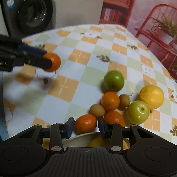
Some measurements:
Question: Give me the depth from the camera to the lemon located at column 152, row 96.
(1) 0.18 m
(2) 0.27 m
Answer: 1

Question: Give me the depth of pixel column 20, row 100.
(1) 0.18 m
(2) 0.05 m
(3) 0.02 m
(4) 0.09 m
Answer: 1

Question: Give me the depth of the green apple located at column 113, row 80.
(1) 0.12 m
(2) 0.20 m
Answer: 2

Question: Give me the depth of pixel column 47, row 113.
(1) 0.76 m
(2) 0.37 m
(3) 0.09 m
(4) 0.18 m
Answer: 4

